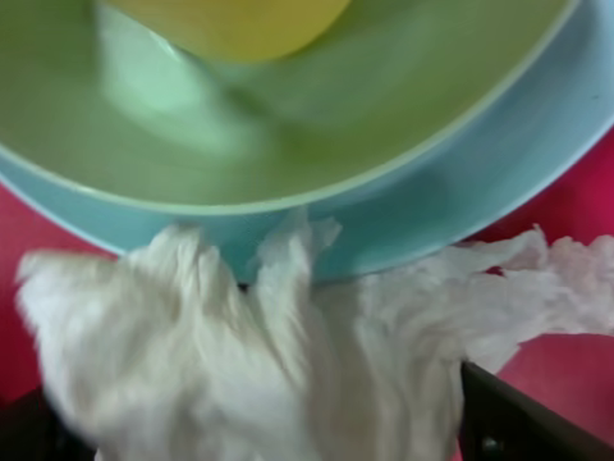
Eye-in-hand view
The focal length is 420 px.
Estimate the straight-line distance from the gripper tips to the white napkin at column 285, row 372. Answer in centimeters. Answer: 2.9cm.
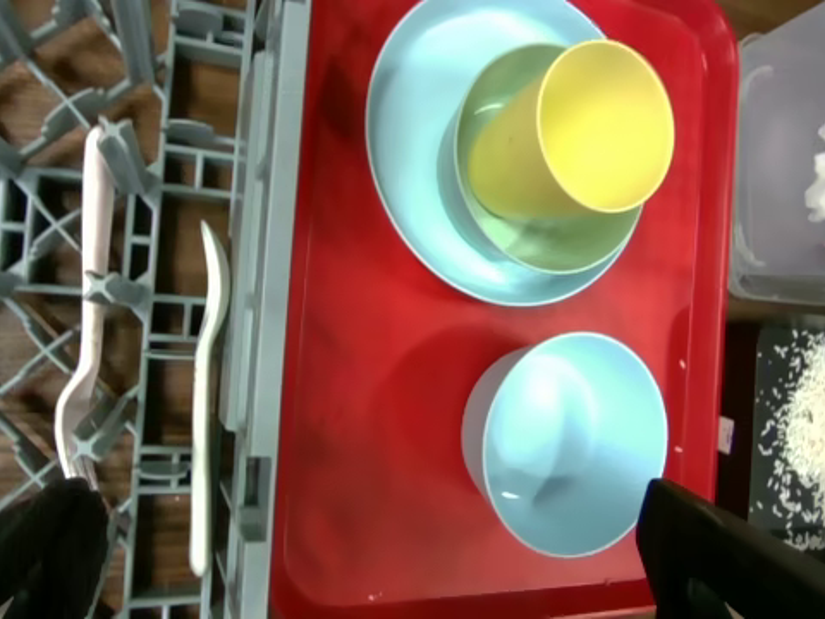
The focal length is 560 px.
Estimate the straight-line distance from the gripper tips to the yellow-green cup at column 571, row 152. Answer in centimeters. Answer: 24.3cm.
